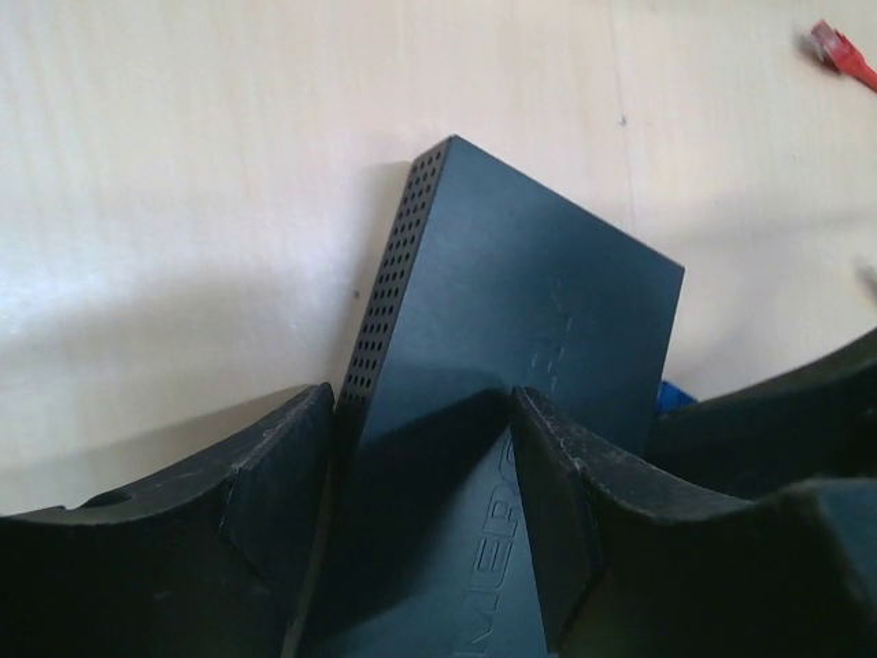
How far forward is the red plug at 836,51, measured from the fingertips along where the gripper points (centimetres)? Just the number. 19.6
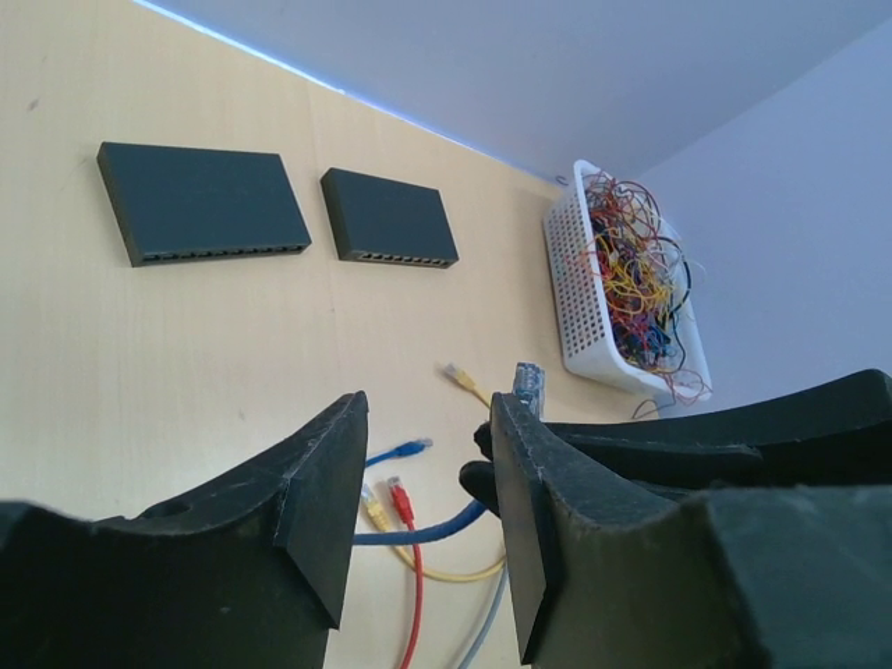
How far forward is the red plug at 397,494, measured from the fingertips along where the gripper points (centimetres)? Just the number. 13.0
